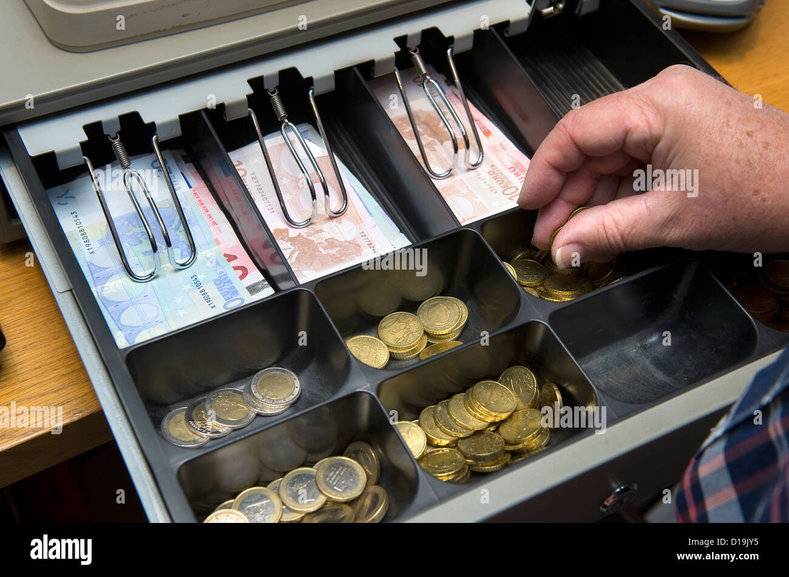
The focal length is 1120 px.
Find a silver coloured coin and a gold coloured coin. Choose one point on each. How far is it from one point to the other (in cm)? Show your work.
Silver coloured coin: at (259, 505), depth: about 52.8 cm
Gold coloured coin: at (331, 514), depth: about 52.8 cm
Gap in the image plane: about 3.4 cm
Depth gap = 52.8 - 52.8 = 0.0 cm
Straight-line distance = sqrt(gap in the image plane^2 + depth gap^2) = sqrt(3.4^2 + 0.0^2) = 3.4 cm
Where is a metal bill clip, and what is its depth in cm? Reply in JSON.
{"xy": [144, 187], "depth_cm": 58.3}
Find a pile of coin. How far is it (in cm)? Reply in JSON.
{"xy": [315, 493], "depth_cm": 53.4}
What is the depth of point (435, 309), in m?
0.599
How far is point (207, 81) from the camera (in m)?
0.596
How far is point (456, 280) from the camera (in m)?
0.608
